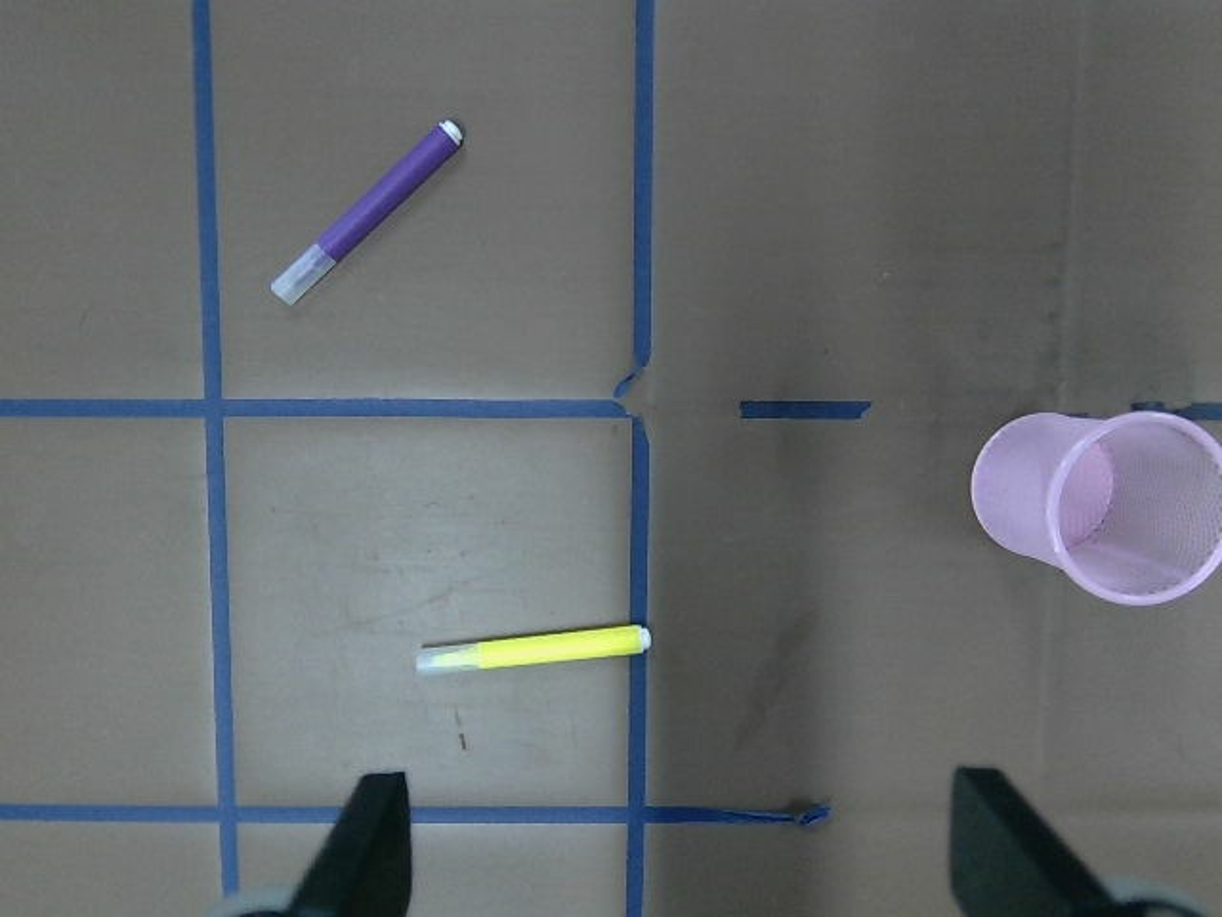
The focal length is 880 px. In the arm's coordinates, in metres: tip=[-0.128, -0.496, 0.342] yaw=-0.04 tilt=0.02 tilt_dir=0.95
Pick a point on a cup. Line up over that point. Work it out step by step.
Cup: pixel (1096, 505)
Spot straight below the gripper: (632, 508)
Offset right in the image ≈ 0.264 m
Offset up in the image ≈ 0.000 m
Image right, in the arm's axes = (cos(yaw), sin(yaw)) = (cos(-0.04), sin(-0.04)) = (0.999, -0.040)
Image up, in the arm's axes = (-sin(yaw), cos(yaw)) = (0.040, 0.999)
Move = offset right × image right + offset up × image up = 0.264 × (0.999, -0.040) + 0.000 × (0.040, 0.999) = (0.264, -0.011) m
New position = tip + move = (-0.128, -0.496) + (0.264, -0.011) = (0.136, -0.507) m
Distance to move = √(0.264² + (-0.011)²) = 0.264 m
Already lined up (within 0.02 m)? 0.264 ≥ 0.02, so no
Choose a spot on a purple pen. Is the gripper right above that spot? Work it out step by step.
Purple pen: pixel (365, 214)
Spot straight below the gripper: (632, 508)
Offset right in the image ≈ -0.145 m
Offset up in the image ≈ 0.162 m
Image right, in the arm's axes = (cos(yaw), sin(yaw)) = (cos(-0.04), sin(-0.04)) = (0.999, -0.040)
Image up, in the arm's axes = (-sin(yaw), cos(yaw)) = (0.040, 0.999)
Move = offset right × image right + offset up × image up = -0.145 × (0.999, -0.040) + 0.162 × (0.040, 0.999) = (-0.138, 0.168) m
New position = tip + move = (-0.128, -0.496) + (-0.138, 0.168) = (-0.266, -0.328) m
Distance to move = √((-0.138)² + 0.168²) = 0.217 m
Lined up (within 0.02 m)? 0.217 ≥ 0.02, so no
